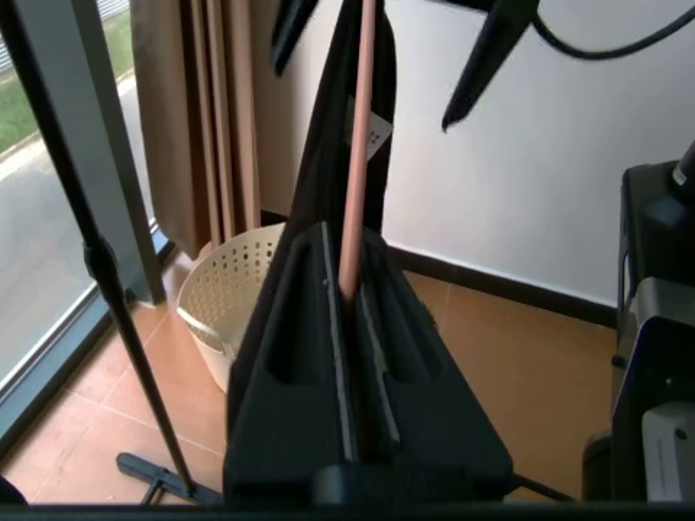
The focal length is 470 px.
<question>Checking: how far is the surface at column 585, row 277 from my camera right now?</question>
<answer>I'd say 1.519 metres.</answer>
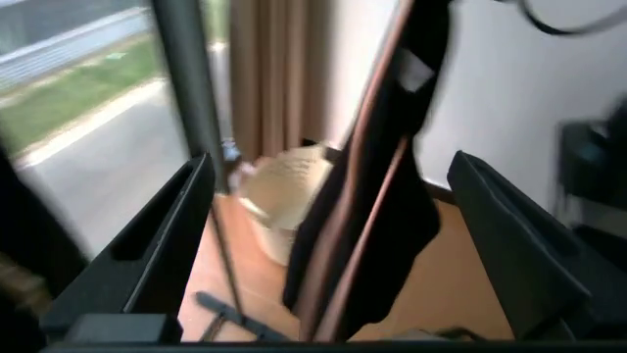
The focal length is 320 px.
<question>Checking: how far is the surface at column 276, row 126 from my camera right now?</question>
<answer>I'd say 1.286 metres.</answer>
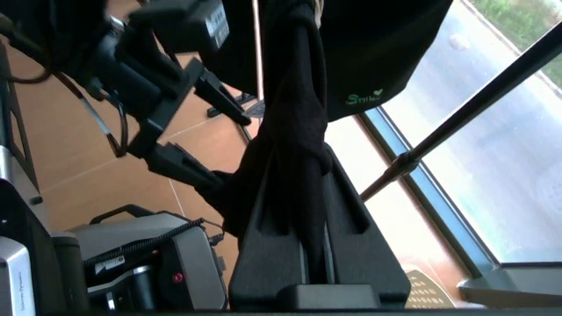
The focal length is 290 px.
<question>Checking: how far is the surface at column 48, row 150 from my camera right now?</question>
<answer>I'd say 1.245 metres.</answer>
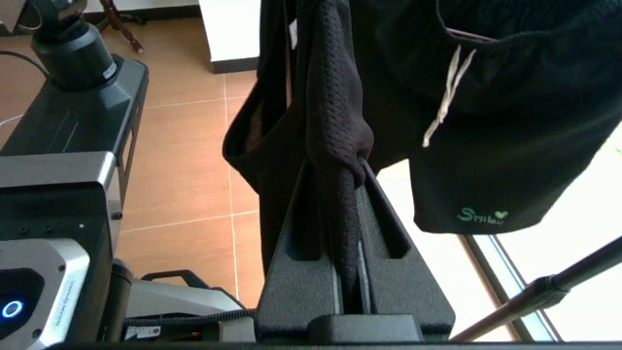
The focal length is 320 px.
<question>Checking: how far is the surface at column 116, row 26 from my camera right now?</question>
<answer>I'd say 2.205 metres.</answer>
